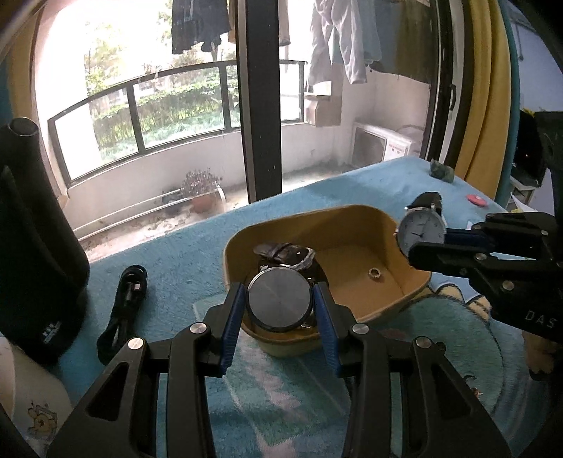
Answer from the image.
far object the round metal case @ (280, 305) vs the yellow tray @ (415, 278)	yellow tray
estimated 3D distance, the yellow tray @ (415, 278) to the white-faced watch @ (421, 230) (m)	0.06
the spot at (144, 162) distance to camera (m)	1.35
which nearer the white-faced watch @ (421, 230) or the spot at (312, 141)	white-faced watch @ (421, 230)
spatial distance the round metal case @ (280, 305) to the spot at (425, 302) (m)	0.16
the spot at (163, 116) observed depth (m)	1.32
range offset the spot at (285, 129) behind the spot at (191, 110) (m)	0.37
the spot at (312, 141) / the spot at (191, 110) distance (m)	1.16
